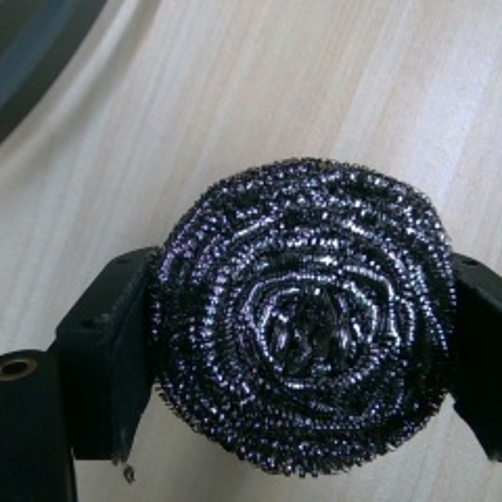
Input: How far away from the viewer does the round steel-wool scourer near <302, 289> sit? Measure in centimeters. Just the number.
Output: 7.8
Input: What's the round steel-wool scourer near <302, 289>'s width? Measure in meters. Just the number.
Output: 0.054
